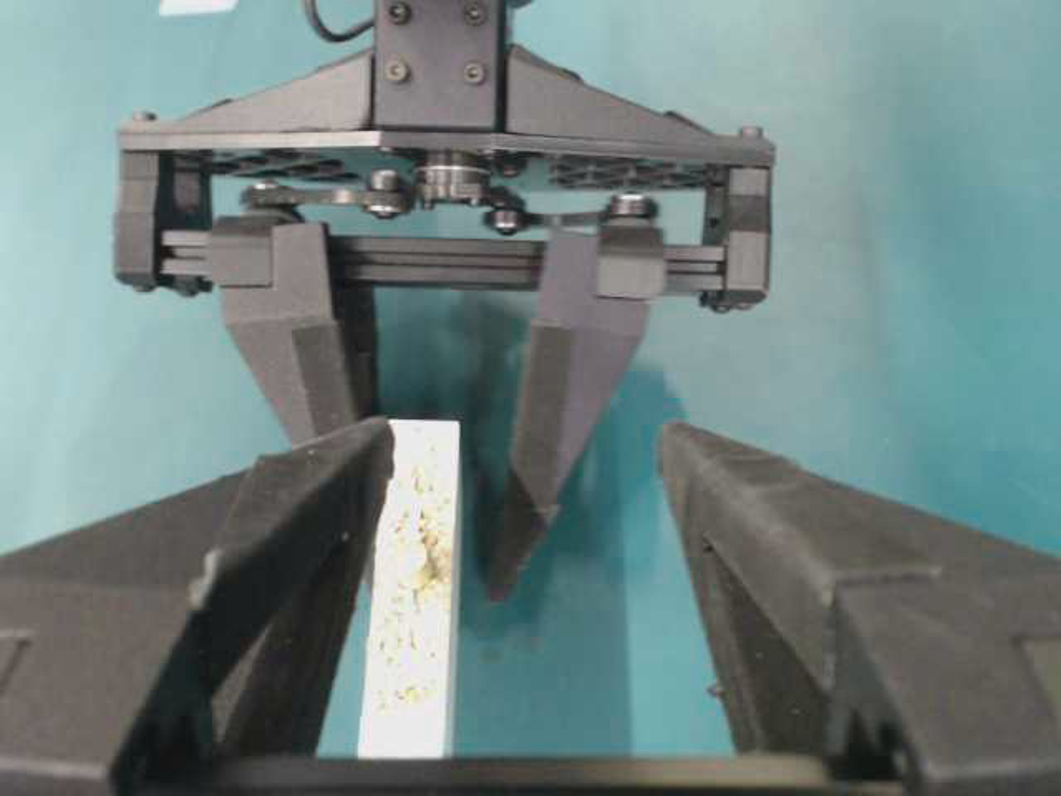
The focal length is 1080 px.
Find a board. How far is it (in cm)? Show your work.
Pixel: (416, 581)
Opposite edges: (371, 587), (454, 590)
Apparent size = √((454 - 371)² + (590 - 587)²) = 83 px
True size ≈ 1.7 cm
Depth = focal length × true size / apparent size = 1080 × 1.7 / 83 = 22.1 cm
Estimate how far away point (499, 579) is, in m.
0.253
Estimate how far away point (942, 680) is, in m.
0.077
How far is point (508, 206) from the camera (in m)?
0.259
